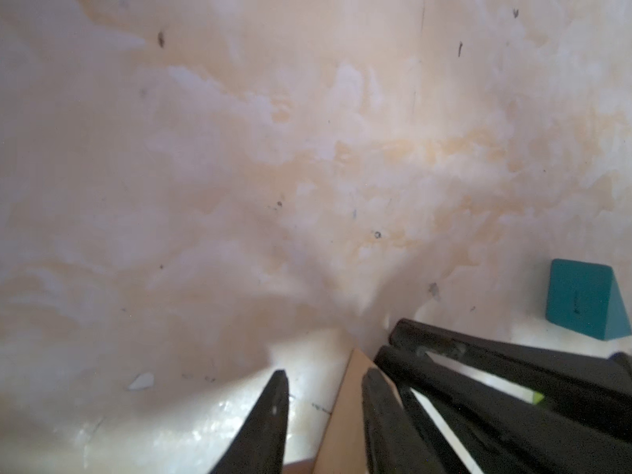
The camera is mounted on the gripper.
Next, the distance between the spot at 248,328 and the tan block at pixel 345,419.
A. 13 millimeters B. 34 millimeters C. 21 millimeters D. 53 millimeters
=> D
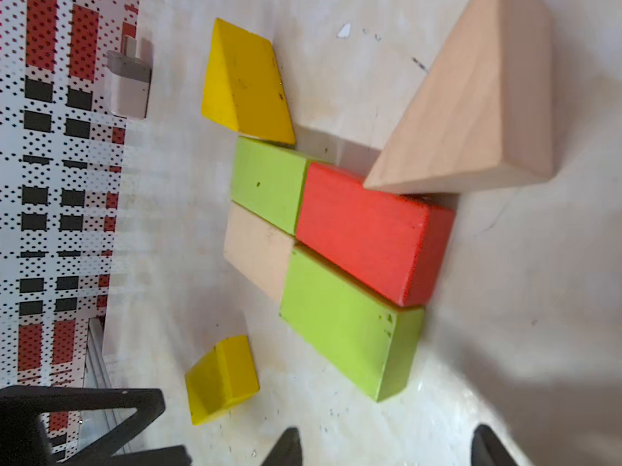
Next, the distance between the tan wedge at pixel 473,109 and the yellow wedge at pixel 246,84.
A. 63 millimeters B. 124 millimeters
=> B
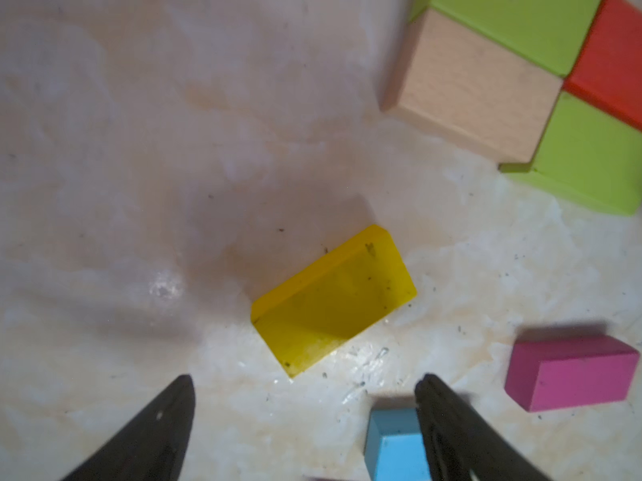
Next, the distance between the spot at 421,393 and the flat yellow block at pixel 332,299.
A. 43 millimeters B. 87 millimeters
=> A
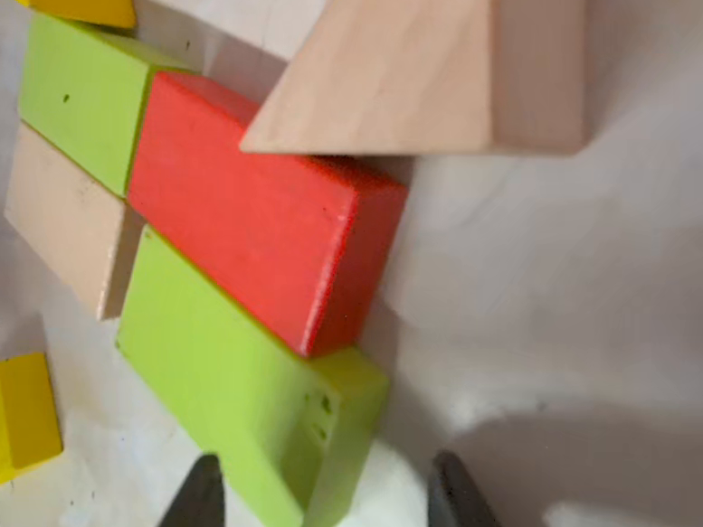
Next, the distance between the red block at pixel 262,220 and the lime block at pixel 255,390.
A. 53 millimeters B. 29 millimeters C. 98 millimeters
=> B
